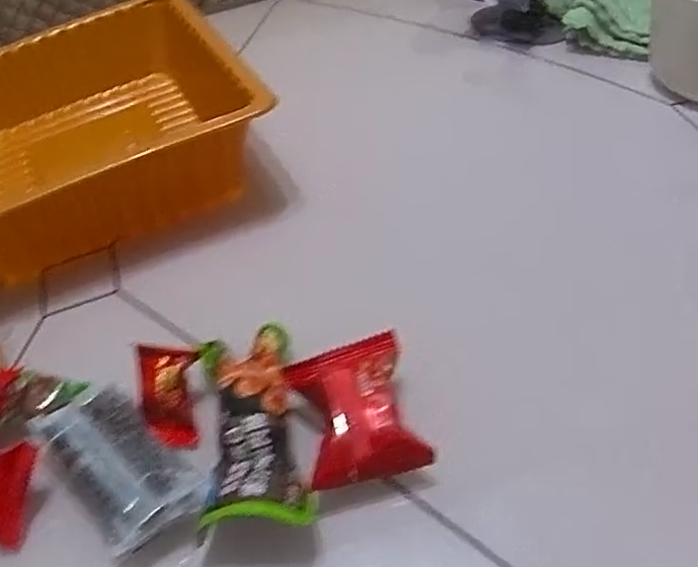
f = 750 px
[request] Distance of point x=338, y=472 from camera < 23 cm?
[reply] No.
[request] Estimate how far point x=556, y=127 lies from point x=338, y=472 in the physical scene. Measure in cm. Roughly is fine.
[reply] About 31 cm.
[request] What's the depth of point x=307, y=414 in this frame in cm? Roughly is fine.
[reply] About 34 cm.
